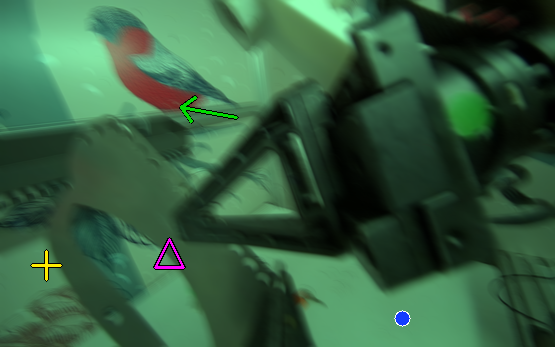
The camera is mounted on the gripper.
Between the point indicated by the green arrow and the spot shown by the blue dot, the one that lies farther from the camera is the point indicated by the green arrow.
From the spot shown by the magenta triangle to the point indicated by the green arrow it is 24 inches.
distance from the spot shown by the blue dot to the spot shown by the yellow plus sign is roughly 29 inches
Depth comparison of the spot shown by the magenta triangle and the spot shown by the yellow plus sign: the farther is the spot shown by the yellow plus sign.
